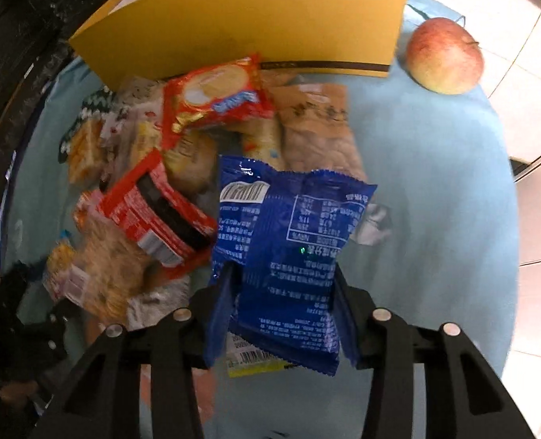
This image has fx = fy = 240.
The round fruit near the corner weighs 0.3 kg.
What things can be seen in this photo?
There are blue, red and brown snack packets, a yellow box, a round red-yellow fruit, a blue surface and black gripper fingers.
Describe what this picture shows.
A black gripper reaches down around a shiny blue packet, with a pile of other packets beside it on a blue surface.
Need depth of the red apple near (444, 55) from the camera.
0.125 m
Camera distance of point (349, 257)?
0.157 m
Depth of the yellow cardboard box near (247, 17) from the viewer?
0.141 m
What's the 3D distance the yellow cardboard box near (247, 17) to the red apple near (444, 55)?
0.164 m
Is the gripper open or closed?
The gripper's fingers are apart, with a blue packet between them, so it isn't fully closed.
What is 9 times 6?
Nine times six is 54.
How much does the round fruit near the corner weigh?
0.3 kg
